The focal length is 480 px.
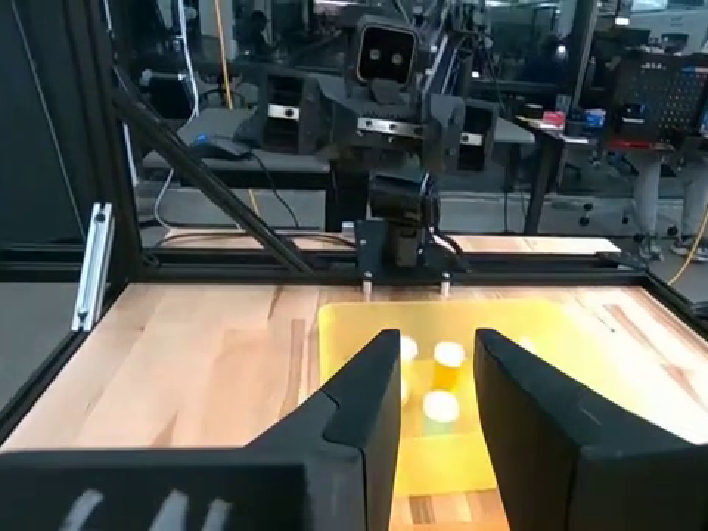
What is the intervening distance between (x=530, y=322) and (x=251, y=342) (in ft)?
0.98

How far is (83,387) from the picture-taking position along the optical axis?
45.4cm

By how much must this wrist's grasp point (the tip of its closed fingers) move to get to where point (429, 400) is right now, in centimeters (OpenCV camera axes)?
(3.6, 8.2, 24.5)

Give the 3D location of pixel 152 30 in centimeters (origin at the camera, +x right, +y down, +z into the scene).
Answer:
(-128.7, -151.7, 319.6)

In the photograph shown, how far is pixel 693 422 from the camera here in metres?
0.42

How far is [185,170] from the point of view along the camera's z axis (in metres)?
0.58

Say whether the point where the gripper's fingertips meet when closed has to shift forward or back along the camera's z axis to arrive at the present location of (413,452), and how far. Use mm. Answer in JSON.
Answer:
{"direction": "forward", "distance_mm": 220}

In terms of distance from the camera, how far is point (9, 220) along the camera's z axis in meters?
0.63

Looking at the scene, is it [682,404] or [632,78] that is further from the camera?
[632,78]

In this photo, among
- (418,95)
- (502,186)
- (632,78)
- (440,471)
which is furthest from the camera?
(502,186)

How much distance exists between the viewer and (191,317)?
0.56 metres

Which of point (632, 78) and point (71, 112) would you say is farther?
point (632, 78)

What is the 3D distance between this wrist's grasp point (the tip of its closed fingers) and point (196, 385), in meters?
0.40

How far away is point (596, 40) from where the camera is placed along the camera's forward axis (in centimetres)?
322.5

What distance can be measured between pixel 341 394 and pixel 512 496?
3.5cm

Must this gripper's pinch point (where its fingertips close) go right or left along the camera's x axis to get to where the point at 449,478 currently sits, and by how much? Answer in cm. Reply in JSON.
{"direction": "right", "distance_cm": 4.9}

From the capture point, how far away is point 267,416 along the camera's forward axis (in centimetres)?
42.7

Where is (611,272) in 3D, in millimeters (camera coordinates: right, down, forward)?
(386, 10, 681)

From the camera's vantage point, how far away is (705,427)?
16.54 inches

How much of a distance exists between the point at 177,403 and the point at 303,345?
0.14m

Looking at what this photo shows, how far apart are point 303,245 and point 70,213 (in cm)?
29.6

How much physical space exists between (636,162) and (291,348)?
2.96m

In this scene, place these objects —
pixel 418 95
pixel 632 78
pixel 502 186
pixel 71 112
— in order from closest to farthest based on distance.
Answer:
pixel 418 95
pixel 71 112
pixel 632 78
pixel 502 186

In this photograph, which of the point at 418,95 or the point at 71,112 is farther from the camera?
the point at 71,112

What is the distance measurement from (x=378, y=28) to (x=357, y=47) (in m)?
0.02

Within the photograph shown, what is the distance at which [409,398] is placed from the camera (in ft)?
1.47

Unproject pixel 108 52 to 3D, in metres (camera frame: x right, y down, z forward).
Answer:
(-0.254, -0.222, 0.521)
